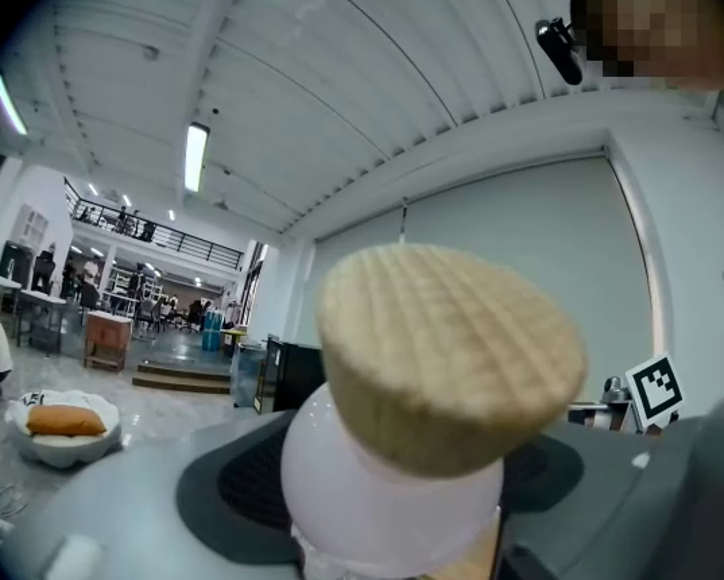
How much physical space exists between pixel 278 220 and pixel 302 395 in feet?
9.760

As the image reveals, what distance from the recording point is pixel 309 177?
88.82 inches

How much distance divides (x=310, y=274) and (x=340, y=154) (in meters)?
1.704

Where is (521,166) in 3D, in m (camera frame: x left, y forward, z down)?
(-1.123, 1.115, -0.941)

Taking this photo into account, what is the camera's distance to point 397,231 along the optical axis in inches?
75.73

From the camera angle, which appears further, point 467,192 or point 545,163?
point 467,192

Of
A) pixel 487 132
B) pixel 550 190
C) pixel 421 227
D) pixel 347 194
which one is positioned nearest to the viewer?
pixel 550 190

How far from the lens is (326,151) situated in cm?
185.4

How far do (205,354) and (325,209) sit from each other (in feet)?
12.219

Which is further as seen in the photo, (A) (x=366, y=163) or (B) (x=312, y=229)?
(B) (x=312, y=229)

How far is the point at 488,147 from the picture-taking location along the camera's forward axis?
1152 mm

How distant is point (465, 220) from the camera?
139.5cm

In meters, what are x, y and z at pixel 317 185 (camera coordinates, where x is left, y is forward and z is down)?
(0.561, 2.391, -1.286)

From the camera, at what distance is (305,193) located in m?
2.580

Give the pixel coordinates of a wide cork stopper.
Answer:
(448, 354)

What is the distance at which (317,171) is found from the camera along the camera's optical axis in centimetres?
216.0

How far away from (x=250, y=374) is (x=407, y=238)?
8.239 feet

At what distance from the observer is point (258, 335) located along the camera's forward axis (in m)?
3.697
